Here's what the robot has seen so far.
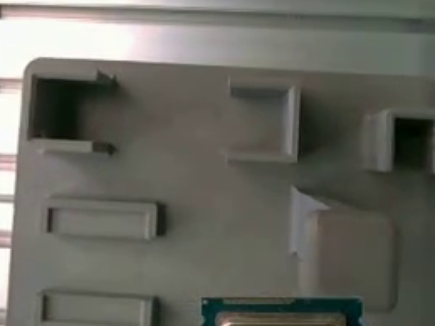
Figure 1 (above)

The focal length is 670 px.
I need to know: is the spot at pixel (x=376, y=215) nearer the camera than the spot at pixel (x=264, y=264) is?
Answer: Yes
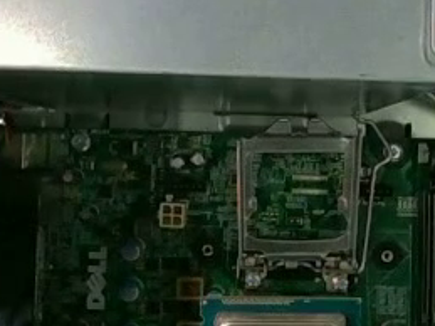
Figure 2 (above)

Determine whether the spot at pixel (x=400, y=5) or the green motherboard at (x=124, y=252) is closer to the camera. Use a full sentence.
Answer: The spot at pixel (x=400, y=5) and the green motherboard at (x=124, y=252) differ in depth, and the closer of them is the spot at pixel (x=400, y=5).
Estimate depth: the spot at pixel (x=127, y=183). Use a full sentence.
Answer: The distance between the lens and the spot at pixel (x=127, y=183) is 0.285 m.
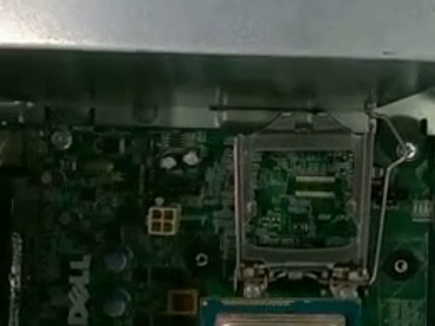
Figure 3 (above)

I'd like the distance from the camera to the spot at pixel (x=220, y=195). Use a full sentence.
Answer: From the lens, the spot at pixel (x=220, y=195) is about 0.255 m away.
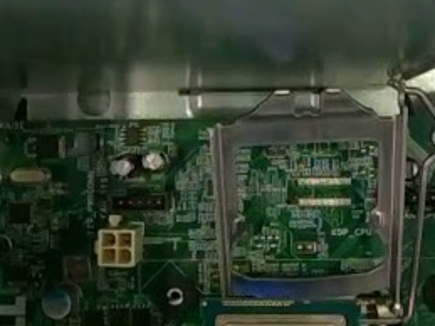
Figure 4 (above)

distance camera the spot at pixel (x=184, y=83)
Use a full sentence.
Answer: The distance from the camera to the spot at pixel (x=184, y=83) is 0.177 m.
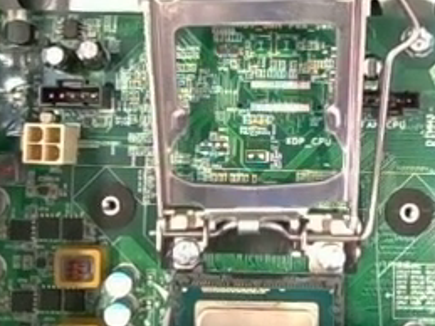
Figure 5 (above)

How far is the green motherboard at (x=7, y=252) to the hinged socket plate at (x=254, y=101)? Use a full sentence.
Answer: In the real scene, the green motherboard at (x=7, y=252) and the hinged socket plate at (x=254, y=101) are separated by 0.074 m, point to point.
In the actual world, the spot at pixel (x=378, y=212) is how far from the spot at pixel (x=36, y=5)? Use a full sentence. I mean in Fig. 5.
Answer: As the crow flies, the spot at pixel (x=378, y=212) to the spot at pixel (x=36, y=5) is 0.105 m.
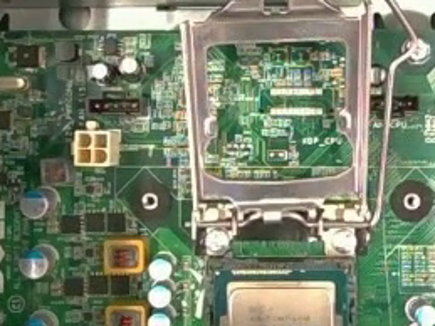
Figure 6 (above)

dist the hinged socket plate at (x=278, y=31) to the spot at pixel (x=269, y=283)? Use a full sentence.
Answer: The straight-line distance between the hinged socket plate at (x=278, y=31) and the spot at pixel (x=269, y=283) is 0.070 m.
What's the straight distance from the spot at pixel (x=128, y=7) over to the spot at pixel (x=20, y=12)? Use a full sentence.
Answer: A string stretched from the spot at pixel (x=128, y=7) to the spot at pixel (x=20, y=12) would measure 0.033 m.
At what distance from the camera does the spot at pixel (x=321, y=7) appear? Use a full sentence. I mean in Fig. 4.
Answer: Relative to the camera, the spot at pixel (x=321, y=7) sits at a depth of 0.080 m.
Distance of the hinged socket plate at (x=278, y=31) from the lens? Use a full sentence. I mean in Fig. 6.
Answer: From the lens, the hinged socket plate at (x=278, y=31) is about 0.166 m away.
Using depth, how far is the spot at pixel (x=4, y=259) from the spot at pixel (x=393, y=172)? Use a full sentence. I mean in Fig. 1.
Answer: The estimated distance from the spot at pixel (x=393, y=172) to the spot at pixel (x=4, y=259) is 0.206 m.
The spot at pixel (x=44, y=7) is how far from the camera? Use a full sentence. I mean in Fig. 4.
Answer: The estimated depth of the spot at pixel (x=44, y=7) from the camera is 0.081 m.
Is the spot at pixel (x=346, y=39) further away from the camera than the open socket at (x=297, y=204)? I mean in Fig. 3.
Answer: No
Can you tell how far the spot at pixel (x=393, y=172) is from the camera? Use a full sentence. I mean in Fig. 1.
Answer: The spot at pixel (x=393, y=172) is at a depth of 0.340 m.
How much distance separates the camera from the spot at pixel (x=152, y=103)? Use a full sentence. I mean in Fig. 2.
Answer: The depth of the spot at pixel (x=152, y=103) is 0.245 m.
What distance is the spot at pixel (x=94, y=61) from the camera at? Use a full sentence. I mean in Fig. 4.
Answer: The distance between the camera and the spot at pixel (x=94, y=61) comes out to 0.134 m.
